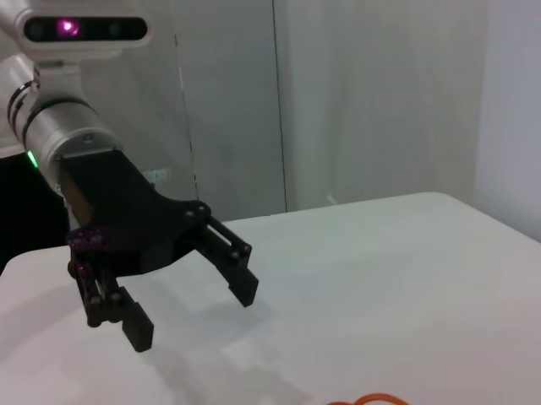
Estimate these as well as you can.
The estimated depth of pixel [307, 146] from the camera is 183 centimeters.
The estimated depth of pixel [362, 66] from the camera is 126 centimeters.
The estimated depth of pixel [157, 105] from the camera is 201 centimeters.
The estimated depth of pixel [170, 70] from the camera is 199 centimeters.
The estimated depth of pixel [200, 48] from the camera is 201 centimeters.
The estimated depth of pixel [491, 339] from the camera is 44 centimeters.
